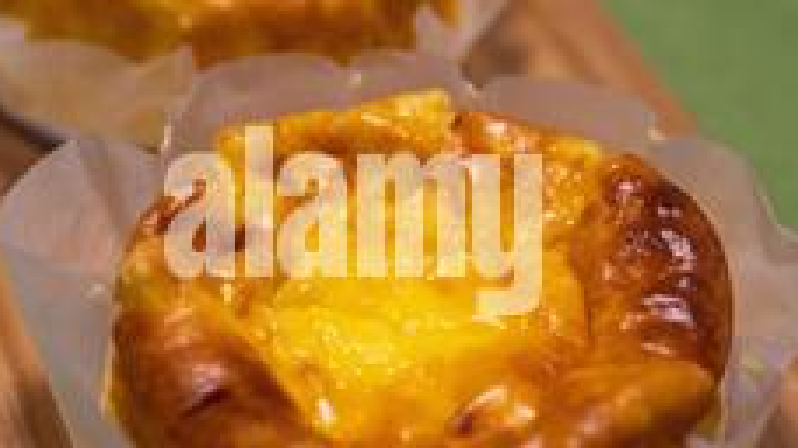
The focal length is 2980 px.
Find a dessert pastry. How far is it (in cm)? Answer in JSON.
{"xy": [435, 358], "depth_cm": 51.3}
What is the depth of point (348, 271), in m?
0.533
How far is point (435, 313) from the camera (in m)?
0.524
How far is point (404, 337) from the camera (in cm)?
51.7
